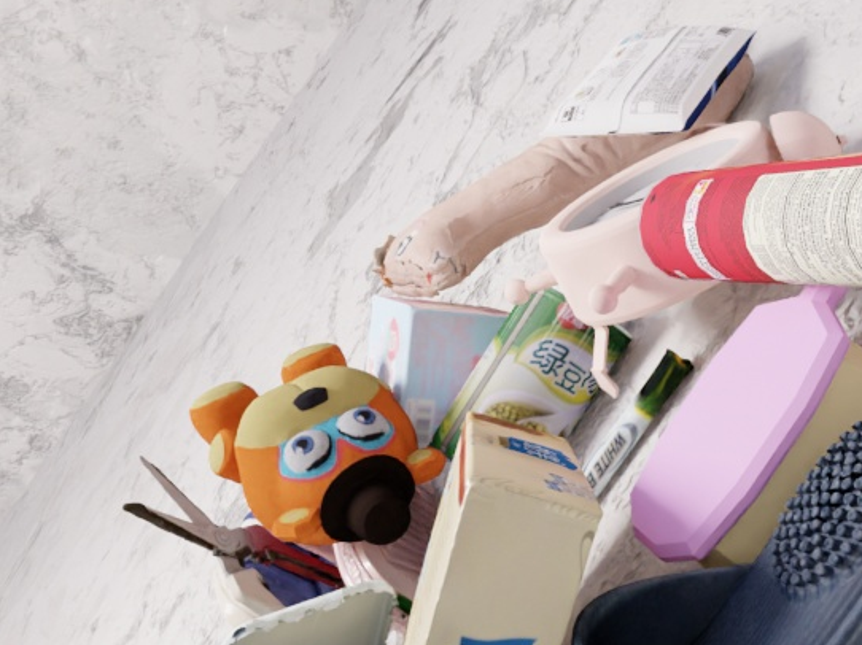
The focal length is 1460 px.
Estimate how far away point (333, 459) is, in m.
0.77
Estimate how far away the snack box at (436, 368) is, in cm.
90.3
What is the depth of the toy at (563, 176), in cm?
92.6
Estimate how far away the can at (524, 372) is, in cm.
83.4
